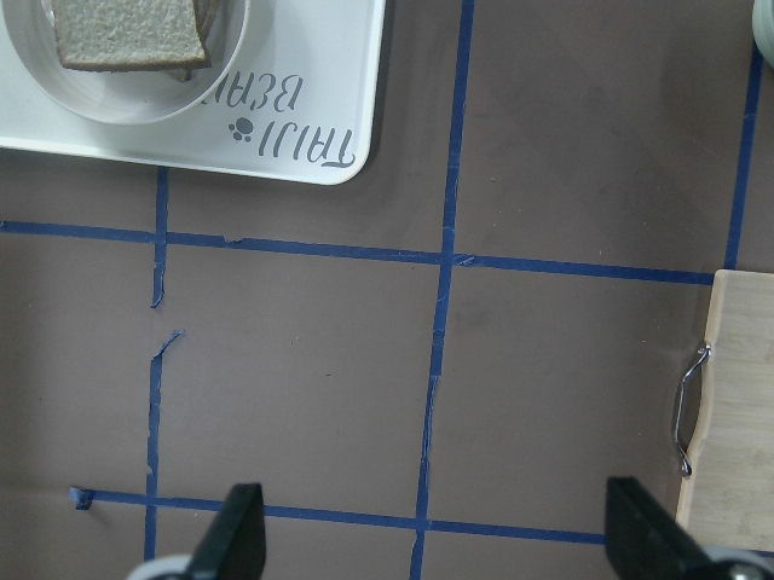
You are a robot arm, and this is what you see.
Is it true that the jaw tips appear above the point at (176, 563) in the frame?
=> yes
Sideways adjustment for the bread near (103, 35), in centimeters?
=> left: 22.9 cm
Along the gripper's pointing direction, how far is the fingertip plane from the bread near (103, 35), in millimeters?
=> 289 mm
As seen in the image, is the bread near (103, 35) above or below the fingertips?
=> above
